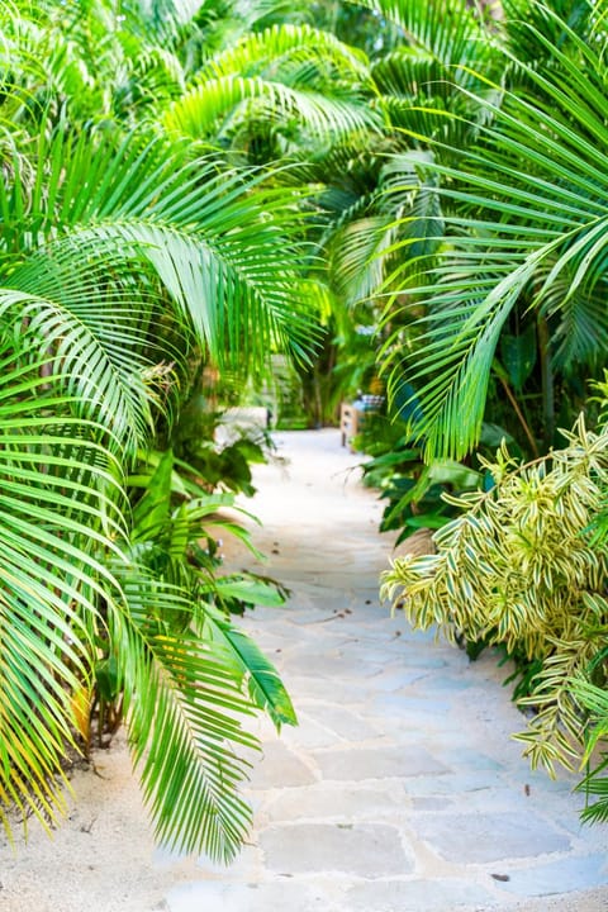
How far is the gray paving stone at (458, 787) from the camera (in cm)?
266.0
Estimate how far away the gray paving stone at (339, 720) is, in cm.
311.5
